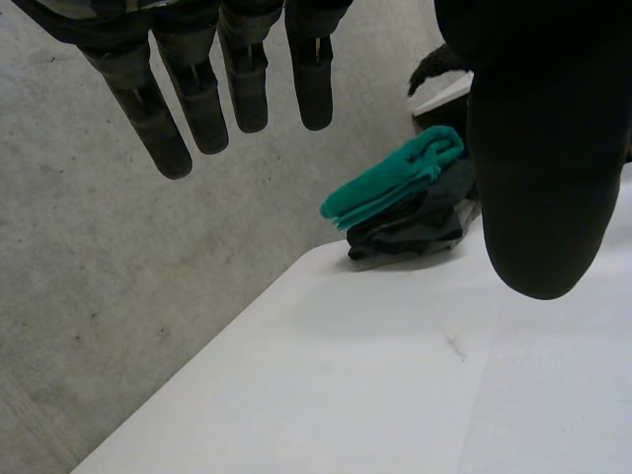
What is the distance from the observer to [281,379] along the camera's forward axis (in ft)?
1.618

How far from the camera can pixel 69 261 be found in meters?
0.605

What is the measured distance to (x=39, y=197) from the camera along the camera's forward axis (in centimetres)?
59.1

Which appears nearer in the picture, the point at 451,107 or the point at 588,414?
the point at 588,414

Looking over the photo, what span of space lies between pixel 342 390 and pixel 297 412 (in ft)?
0.176

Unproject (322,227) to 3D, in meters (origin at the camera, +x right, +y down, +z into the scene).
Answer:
(0.015, -0.036, 1.088)

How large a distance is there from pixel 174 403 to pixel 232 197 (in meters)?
0.451

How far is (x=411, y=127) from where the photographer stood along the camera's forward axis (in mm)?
1669

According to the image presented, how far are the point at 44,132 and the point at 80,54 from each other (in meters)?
0.171

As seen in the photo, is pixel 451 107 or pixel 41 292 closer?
pixel 41 292

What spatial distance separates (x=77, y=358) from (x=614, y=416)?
0.656 metres

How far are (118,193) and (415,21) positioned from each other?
6.115ft

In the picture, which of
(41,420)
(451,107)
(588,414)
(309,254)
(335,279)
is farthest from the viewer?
(451,107)

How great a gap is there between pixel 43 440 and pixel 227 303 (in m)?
0.365

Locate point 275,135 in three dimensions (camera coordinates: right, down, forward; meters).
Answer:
(-0.110, -0.275, 1.020)

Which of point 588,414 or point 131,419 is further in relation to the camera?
point 131,419

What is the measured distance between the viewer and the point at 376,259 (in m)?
0.712

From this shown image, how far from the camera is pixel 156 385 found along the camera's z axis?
0.665 m

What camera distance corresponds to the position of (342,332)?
1.742ft

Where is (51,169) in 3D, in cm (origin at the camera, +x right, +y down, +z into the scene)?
(-42.2, -11.3, 61.2)

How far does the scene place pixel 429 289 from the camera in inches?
20.66

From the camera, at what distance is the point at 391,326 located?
48.6 cm

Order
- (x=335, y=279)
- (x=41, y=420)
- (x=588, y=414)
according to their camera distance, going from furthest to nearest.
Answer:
1. (x=335, y=279)
2. (x=41, y=420)
3. (x=588, y=414)
